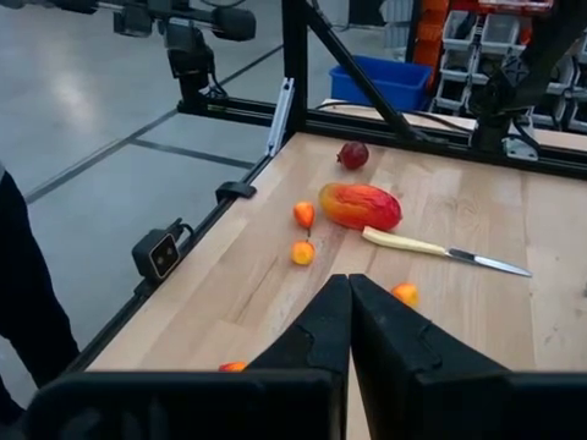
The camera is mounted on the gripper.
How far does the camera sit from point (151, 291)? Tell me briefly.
Estimated at 1.6 ft.

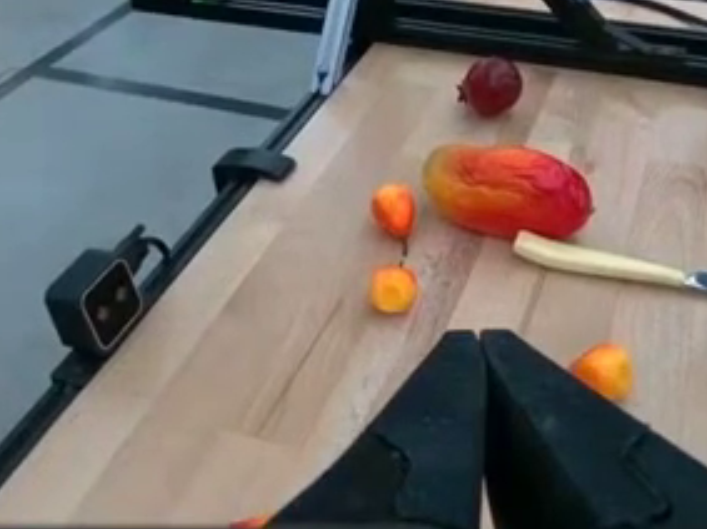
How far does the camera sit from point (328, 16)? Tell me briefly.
Estimated at 2.4 ft.

